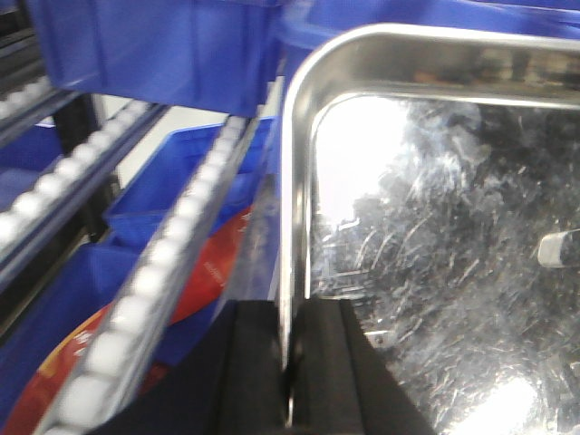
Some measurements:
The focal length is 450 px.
Tell me: the roller track at [153, 272] or the spot at [561, 379], which is nearer the camera? The spot at [561, 379].
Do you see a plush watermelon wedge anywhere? No.
I'd like the distance from the camera to the spot at [417, 191]. I need it in inches. 6.7 inches.
Do you see a silver tray anywhere? Yes.
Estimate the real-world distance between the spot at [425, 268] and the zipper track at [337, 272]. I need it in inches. No zipper track in view, so I can't say.
